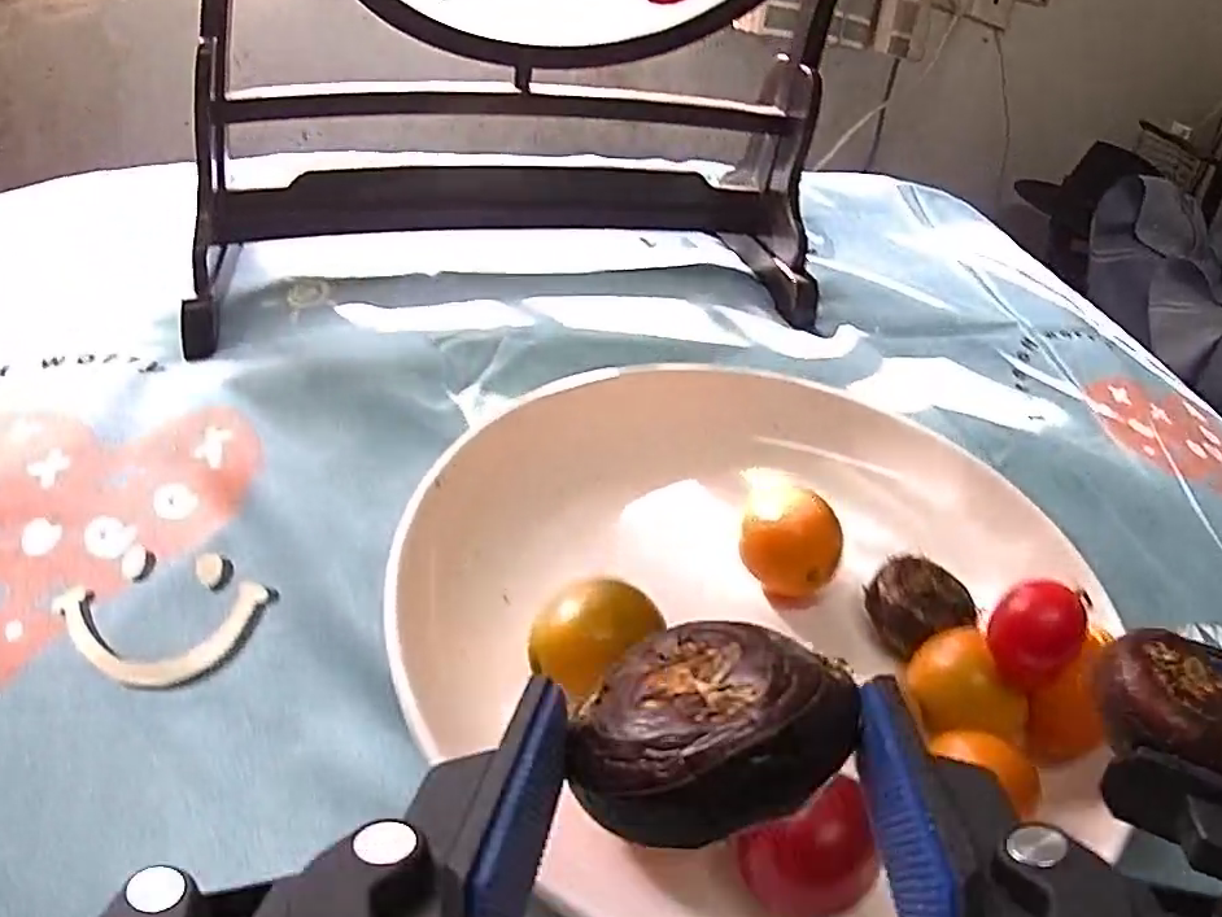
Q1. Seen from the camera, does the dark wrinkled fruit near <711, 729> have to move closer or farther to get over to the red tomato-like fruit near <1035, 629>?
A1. Farther

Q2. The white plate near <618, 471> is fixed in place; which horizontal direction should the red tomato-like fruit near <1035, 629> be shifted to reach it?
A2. Left

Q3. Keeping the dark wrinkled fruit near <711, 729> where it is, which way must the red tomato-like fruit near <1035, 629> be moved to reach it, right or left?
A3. Left

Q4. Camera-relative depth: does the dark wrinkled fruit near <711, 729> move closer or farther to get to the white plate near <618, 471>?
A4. Farther

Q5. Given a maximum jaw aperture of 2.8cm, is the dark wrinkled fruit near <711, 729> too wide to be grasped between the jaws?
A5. Yes

